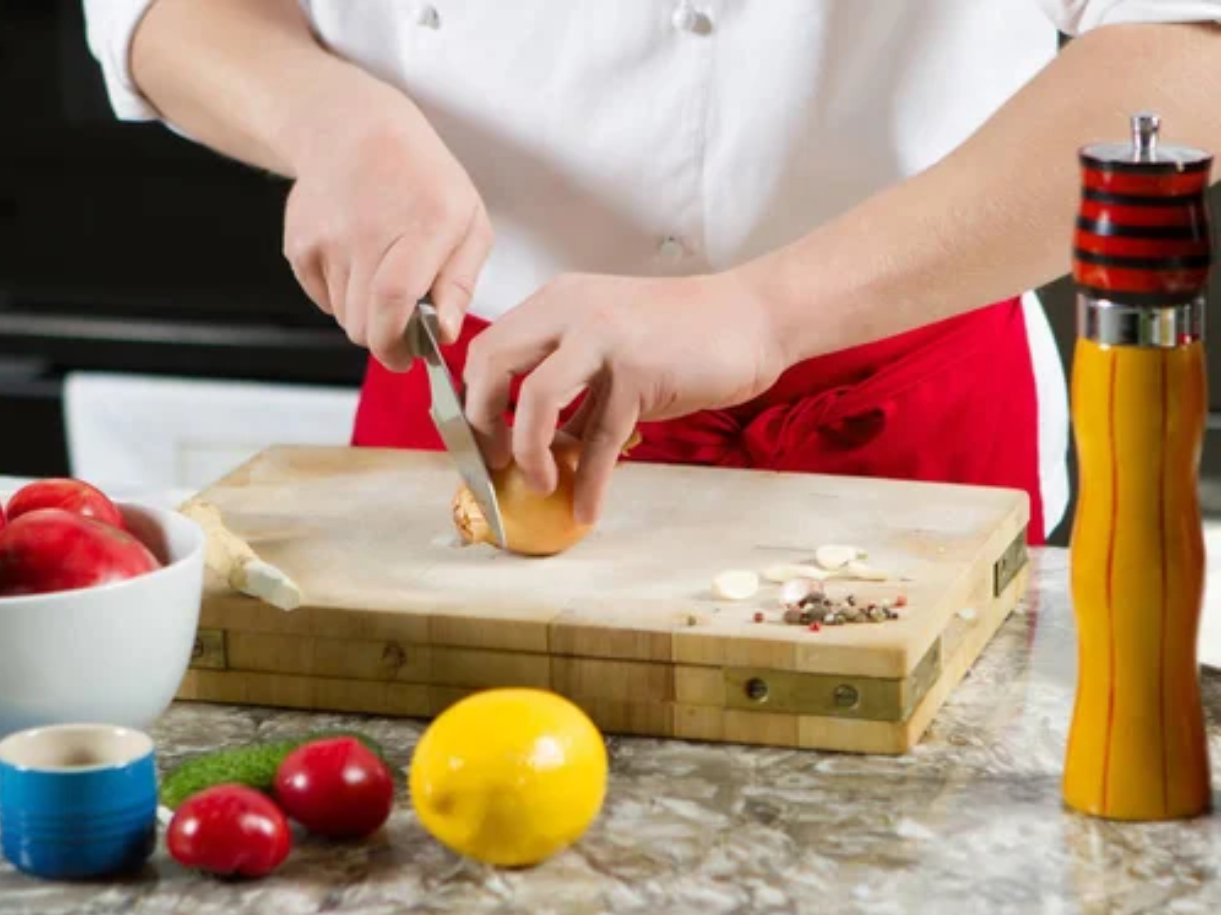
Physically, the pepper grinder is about 0.3 metres in length.
